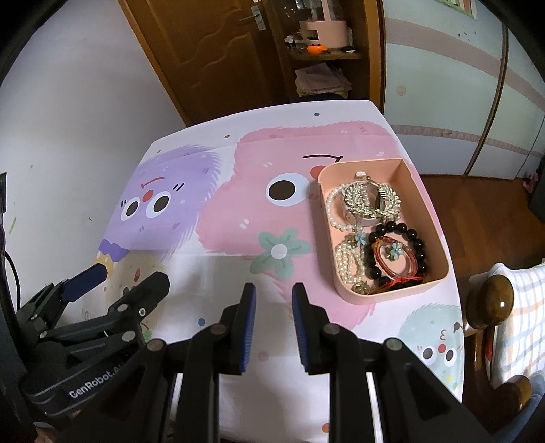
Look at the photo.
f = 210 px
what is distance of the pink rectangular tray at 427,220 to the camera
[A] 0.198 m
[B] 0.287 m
A
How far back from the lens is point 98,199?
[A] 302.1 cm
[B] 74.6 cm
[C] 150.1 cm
B
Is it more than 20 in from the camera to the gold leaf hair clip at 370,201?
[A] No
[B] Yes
A
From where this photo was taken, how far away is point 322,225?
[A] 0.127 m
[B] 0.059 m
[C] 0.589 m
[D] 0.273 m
D
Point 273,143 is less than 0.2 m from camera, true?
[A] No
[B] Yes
A
